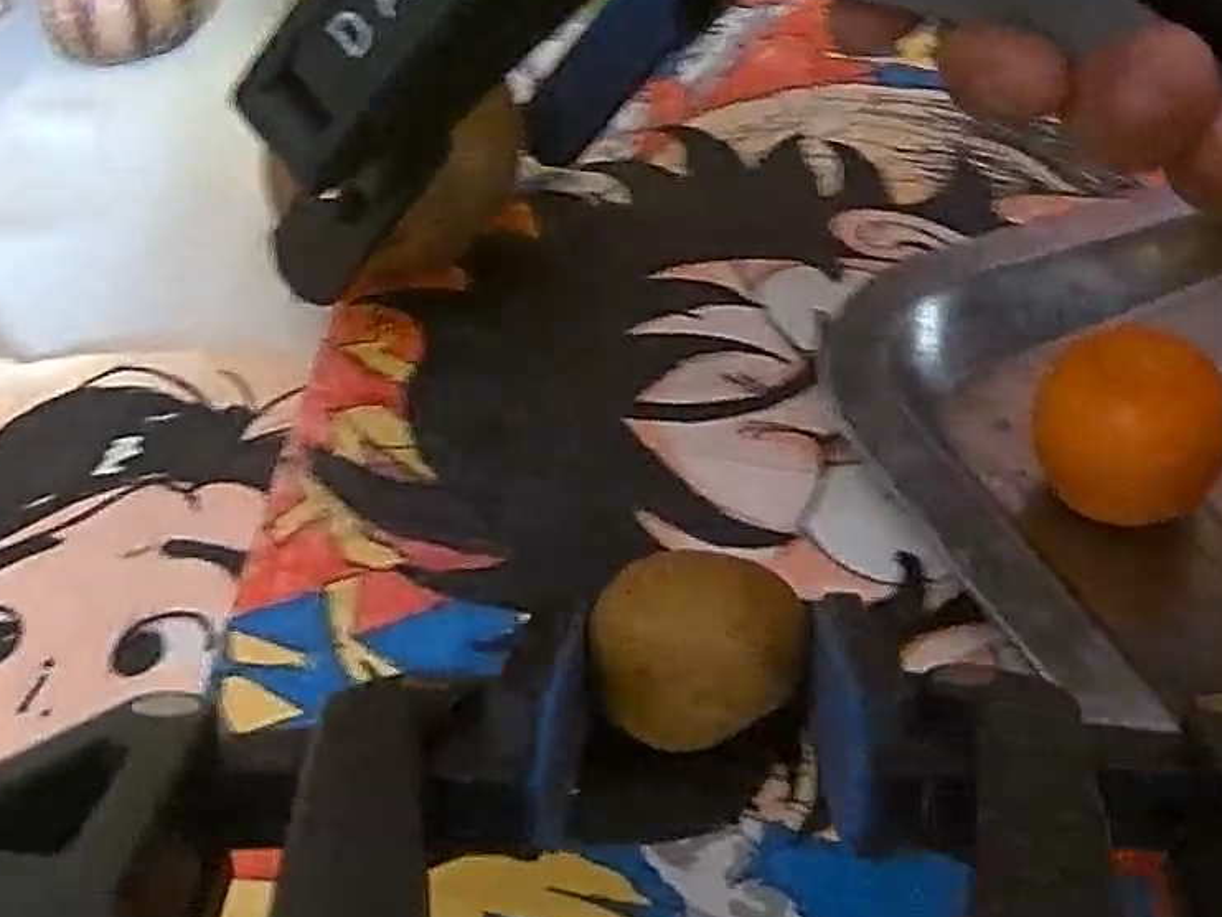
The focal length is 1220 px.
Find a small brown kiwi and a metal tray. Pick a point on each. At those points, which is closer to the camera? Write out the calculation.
Small brown kiwi: at (700, 634), depth ≈ 13.8 cm
Metal tray: at (937, 352), depth ≈ 21.9 cm
Comparison: 13.8 < 21.9
Closer to the camera: small brown kiwi
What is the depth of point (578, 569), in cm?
18.6
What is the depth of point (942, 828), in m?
0.098
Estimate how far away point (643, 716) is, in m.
0.140
